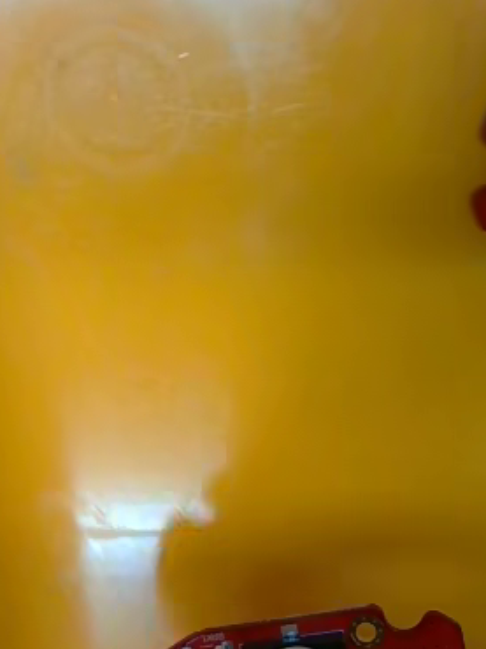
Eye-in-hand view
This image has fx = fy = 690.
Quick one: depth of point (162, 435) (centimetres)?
12.5 cm, roughly.
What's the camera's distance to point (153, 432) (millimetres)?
Its depth is about 124 mm.
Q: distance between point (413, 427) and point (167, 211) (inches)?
Close to 2.2 in.
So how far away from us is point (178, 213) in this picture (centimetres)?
Its depth is about 10.9 cm.
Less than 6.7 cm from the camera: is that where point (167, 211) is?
No
